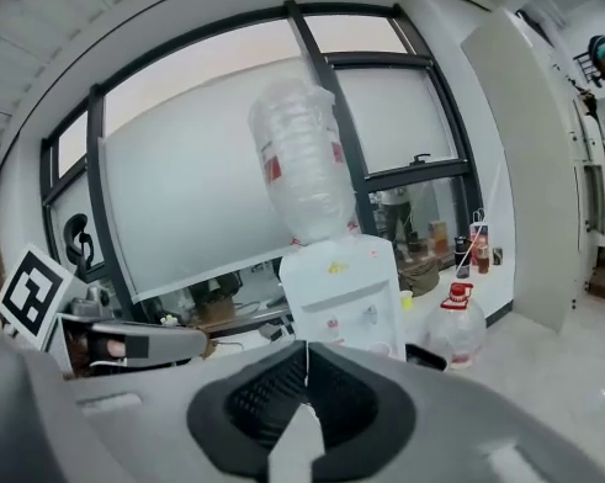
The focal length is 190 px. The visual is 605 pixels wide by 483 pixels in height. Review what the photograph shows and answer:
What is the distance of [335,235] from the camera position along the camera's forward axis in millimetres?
510

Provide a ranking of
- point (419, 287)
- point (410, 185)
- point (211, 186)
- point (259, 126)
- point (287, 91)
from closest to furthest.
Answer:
point (287, 91)
point (259, 126)
point (419, 287)
point (211, 186)
point (410, 185)

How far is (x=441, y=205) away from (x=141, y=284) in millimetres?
2287

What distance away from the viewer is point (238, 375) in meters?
0.059

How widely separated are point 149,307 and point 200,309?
426 mm

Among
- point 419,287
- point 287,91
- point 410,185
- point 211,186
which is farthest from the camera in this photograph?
point 410,185

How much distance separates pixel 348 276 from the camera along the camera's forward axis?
454mm

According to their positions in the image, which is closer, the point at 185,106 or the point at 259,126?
the point at 259,126

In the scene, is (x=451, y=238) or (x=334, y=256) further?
(x=451, y=238)

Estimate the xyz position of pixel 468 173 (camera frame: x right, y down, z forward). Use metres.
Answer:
(1.200, -0.510, 1.053)

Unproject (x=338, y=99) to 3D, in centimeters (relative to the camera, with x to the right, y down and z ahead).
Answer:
(20.9, -84.3, 95.2)

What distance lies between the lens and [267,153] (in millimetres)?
488

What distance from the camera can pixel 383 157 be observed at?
41.50 inches

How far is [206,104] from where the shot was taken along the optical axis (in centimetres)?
96.6

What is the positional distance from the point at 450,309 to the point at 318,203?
697 mm

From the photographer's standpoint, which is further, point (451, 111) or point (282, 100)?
point (451, 111)

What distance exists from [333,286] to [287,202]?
0.252 m

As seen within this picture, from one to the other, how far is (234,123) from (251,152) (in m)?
0.220

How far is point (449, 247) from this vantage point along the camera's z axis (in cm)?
124.6

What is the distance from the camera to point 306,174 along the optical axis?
18.38 inches

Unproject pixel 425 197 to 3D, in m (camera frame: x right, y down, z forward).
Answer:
(0.881, -0.322, 1.187)

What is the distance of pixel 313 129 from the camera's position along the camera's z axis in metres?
0.450

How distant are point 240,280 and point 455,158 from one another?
67.92 inches
